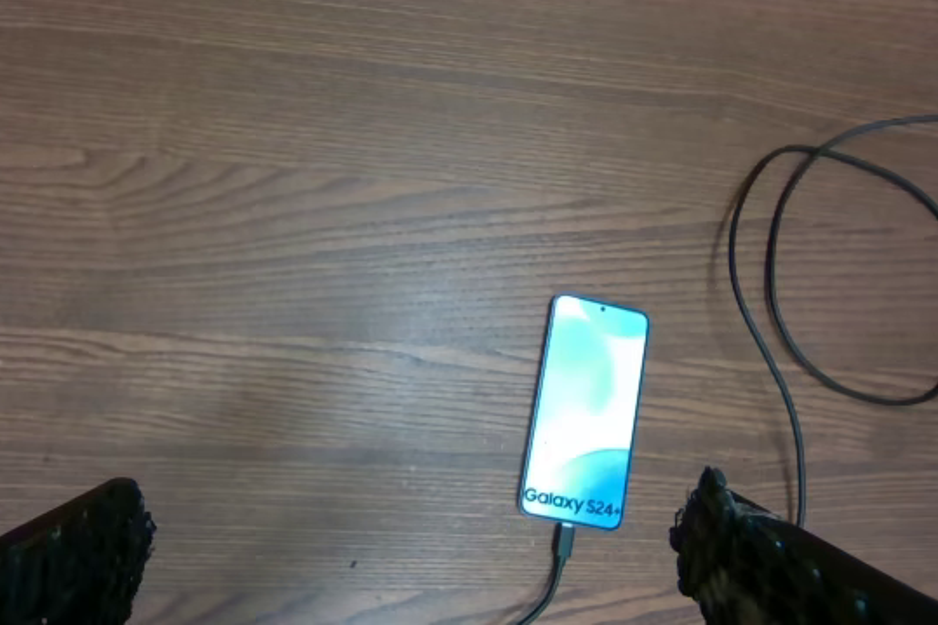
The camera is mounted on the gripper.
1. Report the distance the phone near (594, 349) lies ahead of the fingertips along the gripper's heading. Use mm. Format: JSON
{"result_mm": 285}
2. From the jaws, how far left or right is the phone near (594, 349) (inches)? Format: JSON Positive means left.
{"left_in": -4.8}
